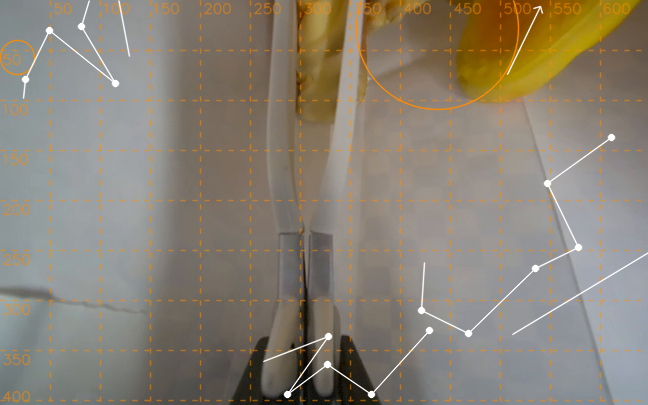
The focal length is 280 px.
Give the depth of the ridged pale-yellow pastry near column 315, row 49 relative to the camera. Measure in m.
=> 0.098 meters or so.
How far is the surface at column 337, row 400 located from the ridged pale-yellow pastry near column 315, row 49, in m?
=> Best guess: 0.101 meters.
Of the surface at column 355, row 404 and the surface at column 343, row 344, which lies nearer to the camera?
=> Should be the surface at column 355, row 404.
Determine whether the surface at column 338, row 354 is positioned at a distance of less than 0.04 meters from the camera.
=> no
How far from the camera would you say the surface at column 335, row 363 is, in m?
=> It's roughly 0.075 meters from the lens.
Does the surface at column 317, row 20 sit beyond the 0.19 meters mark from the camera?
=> no
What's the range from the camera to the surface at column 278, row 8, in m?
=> It's about 0.091 meters away.
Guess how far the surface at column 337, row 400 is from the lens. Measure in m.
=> The depth is 0.067 meters.
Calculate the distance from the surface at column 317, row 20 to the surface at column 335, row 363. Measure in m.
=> The distance is about 0.102 meters.
